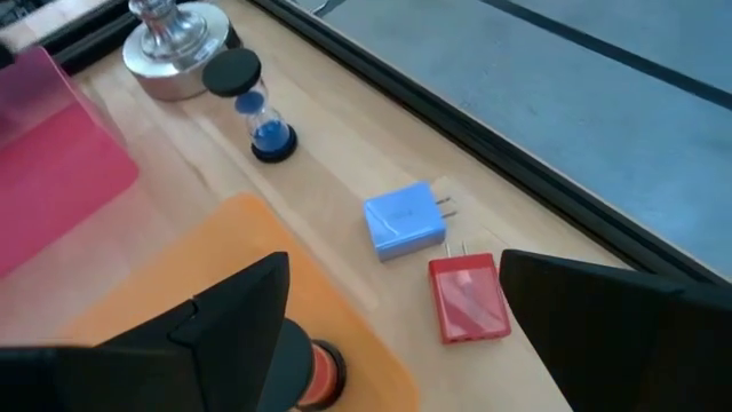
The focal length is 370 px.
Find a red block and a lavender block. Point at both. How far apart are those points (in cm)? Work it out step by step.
Red block: at (469, 299), depth ≈ 25.1 cm
Lavender block: at (403, 220), depth ≈ 28.5 cm
Gap in the image plane ≈ 6.7 cm
Depth gap = 28.5 - 25.1 = 3.4 cm
Distance = sqrt(gap in the image plane^2 + depth gap^2) = sqrt(6.7^2 + 3.4^2) = 7.5 cm
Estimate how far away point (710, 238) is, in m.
1.074
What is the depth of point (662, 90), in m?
1.335
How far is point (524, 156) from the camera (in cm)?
31.0
